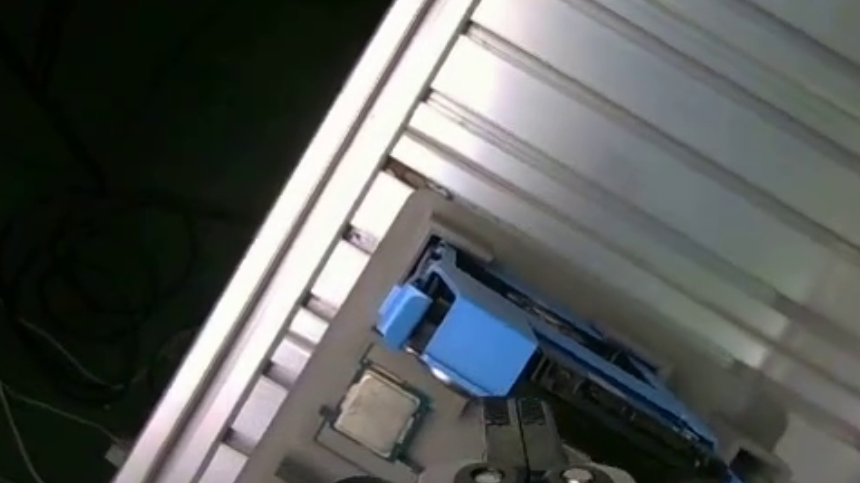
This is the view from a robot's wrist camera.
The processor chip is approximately 3.5 cm in width.
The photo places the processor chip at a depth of 33.8 cm.
